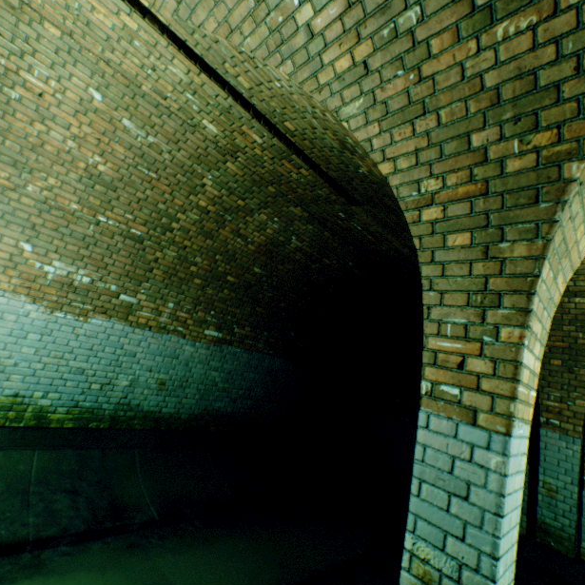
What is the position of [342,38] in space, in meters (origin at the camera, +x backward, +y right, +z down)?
(-2.00, 0.33, -1.67)

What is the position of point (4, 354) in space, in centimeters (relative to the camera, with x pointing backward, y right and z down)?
(-392, -369, 79)

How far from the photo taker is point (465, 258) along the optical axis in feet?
6.02

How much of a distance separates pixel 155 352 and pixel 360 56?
16.2 feet

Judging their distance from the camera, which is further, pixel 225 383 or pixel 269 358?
pixel 269 358

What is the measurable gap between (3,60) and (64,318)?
2.98 metres

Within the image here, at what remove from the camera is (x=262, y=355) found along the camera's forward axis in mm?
6703

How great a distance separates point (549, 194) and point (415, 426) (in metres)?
6.34

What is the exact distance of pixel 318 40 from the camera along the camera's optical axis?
2095 millimetres

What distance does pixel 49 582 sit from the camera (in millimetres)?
2719

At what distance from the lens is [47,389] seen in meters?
4.22

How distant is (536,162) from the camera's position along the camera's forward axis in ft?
5.17

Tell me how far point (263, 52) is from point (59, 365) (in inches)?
182

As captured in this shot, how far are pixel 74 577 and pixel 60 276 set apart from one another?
3431 millimetres

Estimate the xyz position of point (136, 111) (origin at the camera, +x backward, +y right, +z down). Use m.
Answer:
(-3.61, -1.85, -2.14)

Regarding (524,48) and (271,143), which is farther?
(271,143)

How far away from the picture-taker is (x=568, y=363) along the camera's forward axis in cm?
466

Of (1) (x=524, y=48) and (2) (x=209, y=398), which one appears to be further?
(2) (x=209, y=398)

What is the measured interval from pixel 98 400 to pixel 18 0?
15.3 ft

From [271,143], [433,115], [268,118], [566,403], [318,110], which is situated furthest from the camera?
[566,403]

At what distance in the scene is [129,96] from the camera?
3.46 m

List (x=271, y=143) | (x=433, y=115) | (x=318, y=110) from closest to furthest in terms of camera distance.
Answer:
1. (x=433, y=115)
2. (x=318, y=110)
3. (x=271, y=143)

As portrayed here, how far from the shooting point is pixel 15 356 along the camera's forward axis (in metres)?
3.99
